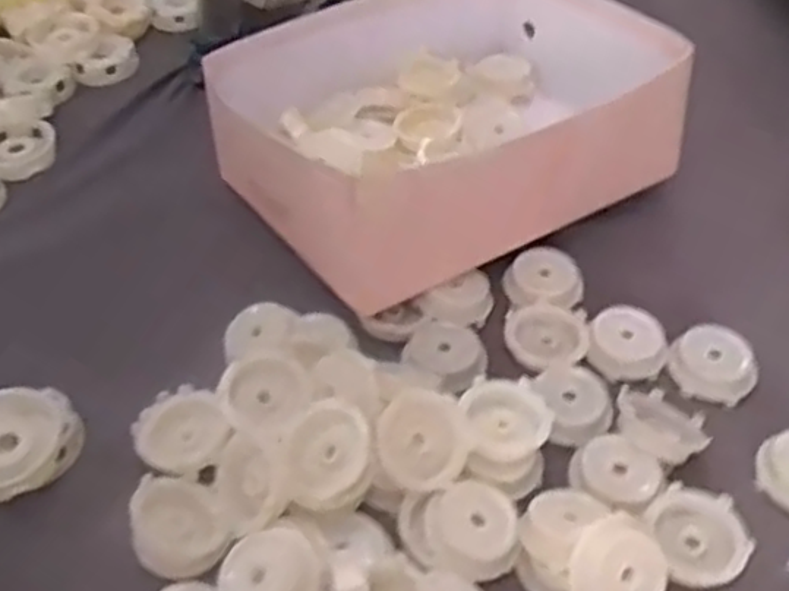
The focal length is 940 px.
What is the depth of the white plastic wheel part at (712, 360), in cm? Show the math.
Edges: (666, 366), (758, 366)
Physical size ≈ 5.8 cm
Size in pixels = 758 - 666 = 92 px
Depth = focal length × physical size / size in pixels = 940 × 5.8 / 92 = 59.3 cm
